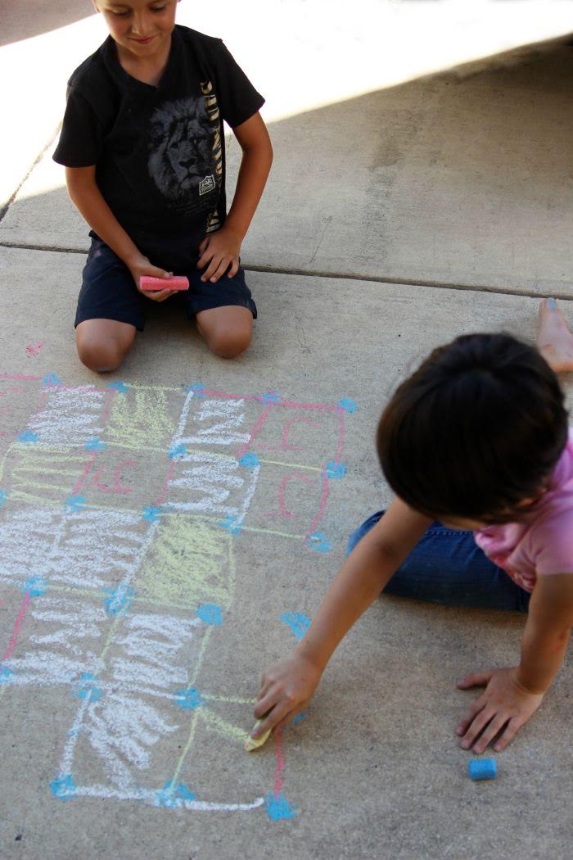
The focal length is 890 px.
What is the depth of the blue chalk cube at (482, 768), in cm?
150.8
